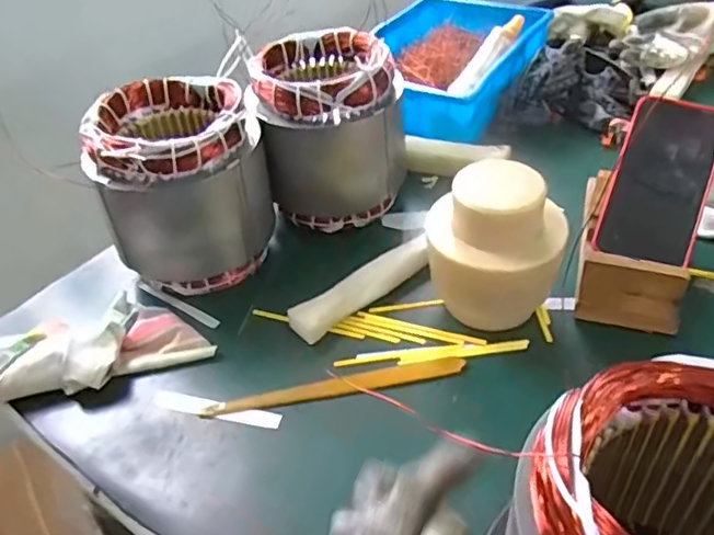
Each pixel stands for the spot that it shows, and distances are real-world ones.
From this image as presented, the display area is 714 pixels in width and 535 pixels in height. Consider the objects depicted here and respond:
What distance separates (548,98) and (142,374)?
558 mm

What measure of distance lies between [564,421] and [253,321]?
355mm

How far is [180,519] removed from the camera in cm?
44.7

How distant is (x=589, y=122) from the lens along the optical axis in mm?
779

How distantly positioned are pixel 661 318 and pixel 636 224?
9.3 centimetres

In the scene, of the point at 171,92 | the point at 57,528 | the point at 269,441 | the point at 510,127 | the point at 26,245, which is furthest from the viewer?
the point at 26,245

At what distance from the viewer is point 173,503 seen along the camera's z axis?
17.82 inches

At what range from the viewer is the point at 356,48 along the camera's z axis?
2.143 ft

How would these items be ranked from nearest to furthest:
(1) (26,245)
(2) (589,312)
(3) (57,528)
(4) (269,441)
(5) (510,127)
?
(4) (269,441) < (2) (589,312) < (5) (510,127) < (3) (57,528) < (1) (26,245)

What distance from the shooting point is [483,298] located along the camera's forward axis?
53.4 centimetres

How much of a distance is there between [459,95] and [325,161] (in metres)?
0.20

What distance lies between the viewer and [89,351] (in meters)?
0.52

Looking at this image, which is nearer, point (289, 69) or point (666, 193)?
point (666, 193)

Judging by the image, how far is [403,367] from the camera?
52.7 cm

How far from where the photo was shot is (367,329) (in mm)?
563

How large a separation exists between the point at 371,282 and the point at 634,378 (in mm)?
312

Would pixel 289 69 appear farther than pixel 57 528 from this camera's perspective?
No

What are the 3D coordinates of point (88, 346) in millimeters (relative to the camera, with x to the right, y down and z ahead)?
(-220, 65, 524)

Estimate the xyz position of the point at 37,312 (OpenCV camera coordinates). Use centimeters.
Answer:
(-31.6, 4.5, 63.4)

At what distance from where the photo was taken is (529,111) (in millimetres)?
790

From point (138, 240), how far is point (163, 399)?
15.9cm

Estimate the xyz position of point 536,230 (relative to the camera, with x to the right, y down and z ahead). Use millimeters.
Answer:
(141, -29, 503)

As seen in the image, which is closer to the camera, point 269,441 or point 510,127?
point 269,441
